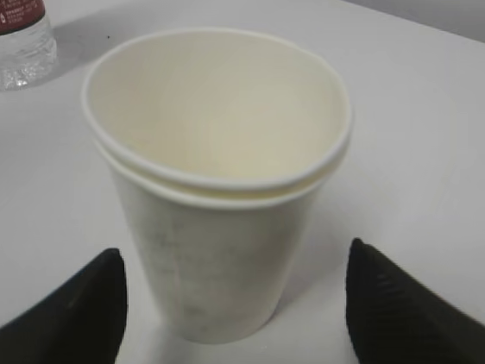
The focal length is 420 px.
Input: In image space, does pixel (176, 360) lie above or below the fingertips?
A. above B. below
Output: B.
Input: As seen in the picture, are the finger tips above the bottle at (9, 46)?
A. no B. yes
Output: A.
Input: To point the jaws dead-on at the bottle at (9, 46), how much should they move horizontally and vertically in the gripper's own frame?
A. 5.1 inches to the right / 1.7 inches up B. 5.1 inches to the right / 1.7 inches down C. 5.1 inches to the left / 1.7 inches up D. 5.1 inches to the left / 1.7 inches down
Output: C.
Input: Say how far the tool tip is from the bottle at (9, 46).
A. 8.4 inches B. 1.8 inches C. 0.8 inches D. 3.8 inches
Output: A.
